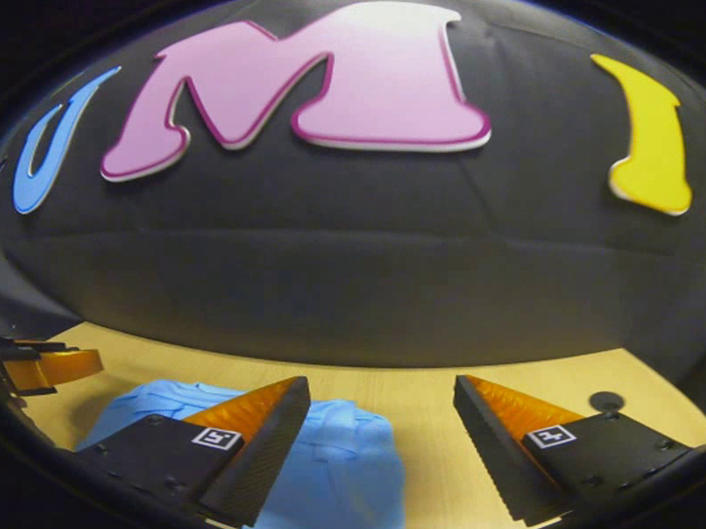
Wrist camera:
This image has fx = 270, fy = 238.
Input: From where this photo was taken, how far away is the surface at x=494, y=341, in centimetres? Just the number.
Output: 30.4
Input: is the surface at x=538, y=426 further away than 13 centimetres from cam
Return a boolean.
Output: false
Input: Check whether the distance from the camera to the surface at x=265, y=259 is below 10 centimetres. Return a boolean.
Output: false
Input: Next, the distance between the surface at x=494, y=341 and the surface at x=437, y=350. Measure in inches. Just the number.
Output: 3.1
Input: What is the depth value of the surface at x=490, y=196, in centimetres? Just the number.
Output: 21.1
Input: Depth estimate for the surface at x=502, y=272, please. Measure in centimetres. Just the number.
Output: 25.1
